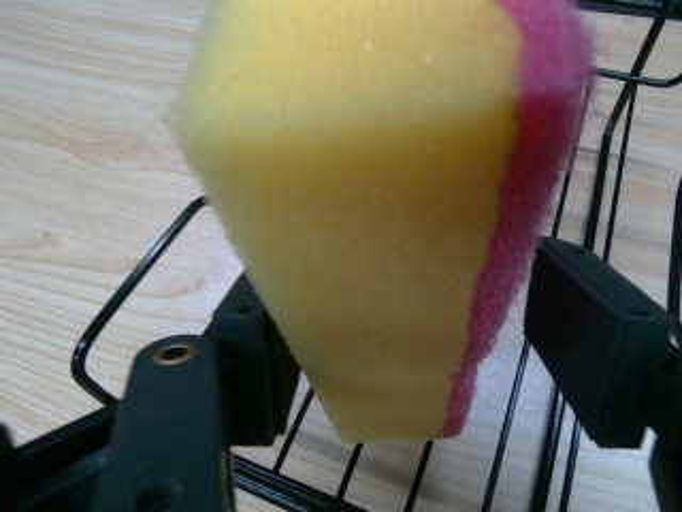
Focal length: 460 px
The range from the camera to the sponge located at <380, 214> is 1.6 inches.
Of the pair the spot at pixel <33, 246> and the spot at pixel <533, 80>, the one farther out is the spot at pixel <33, 246>.
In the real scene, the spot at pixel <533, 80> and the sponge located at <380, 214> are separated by 0.6 inches, point to point.
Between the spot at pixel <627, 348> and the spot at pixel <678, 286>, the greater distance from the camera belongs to the spot at pixel <678, 286>.
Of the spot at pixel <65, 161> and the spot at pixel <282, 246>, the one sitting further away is the spot at pixel <65, 161>.
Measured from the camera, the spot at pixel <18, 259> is 8.8 inches away.
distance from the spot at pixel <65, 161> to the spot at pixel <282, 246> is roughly 10.1 inches
